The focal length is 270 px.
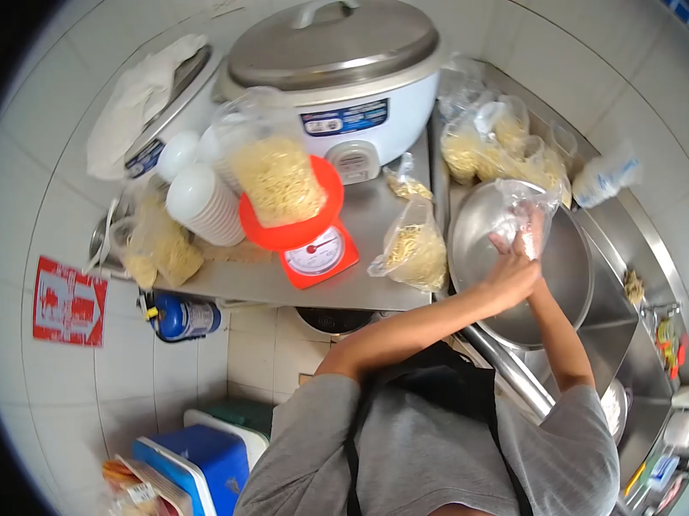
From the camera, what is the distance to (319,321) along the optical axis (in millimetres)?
1045

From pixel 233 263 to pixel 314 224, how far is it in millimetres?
266

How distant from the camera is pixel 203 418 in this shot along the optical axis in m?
0.830

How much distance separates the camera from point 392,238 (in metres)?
0.344

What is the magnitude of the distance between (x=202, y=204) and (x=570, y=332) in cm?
62.1

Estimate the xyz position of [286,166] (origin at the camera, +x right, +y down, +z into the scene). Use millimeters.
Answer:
(-74, -112, 308)

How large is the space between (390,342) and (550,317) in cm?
26.2

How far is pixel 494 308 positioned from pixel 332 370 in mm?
209

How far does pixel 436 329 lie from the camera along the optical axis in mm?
290

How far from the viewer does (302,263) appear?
18.87 inches

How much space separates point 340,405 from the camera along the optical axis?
23.2 cm

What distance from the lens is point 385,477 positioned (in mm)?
153

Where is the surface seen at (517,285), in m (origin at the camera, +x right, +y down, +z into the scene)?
(0.220, 0.034, 0.284)

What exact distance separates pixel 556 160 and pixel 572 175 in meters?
0.073

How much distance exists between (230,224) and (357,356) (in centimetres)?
35.1

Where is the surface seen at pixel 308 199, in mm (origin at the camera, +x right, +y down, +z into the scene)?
(-50, -80, 353)

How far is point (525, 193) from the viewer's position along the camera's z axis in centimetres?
35.2

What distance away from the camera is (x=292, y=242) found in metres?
0.371
